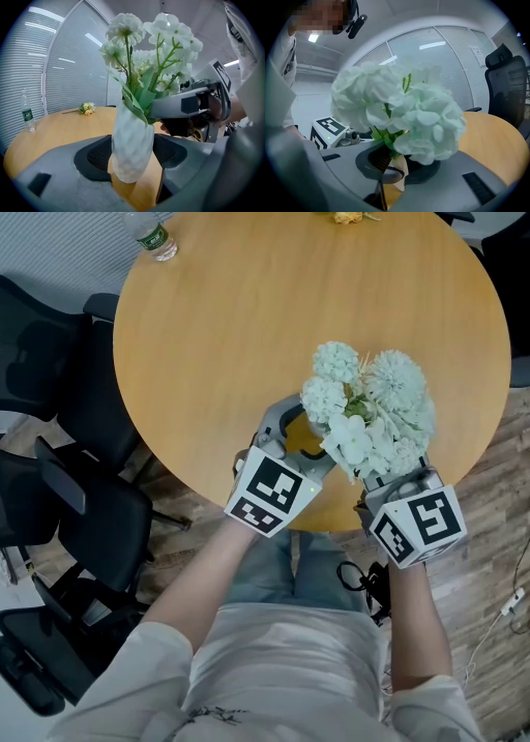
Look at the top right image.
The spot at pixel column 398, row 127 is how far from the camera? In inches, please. 2.5 in
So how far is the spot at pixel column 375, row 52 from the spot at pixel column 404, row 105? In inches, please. 62.6 in
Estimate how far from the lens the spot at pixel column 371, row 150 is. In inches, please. 2.4 in
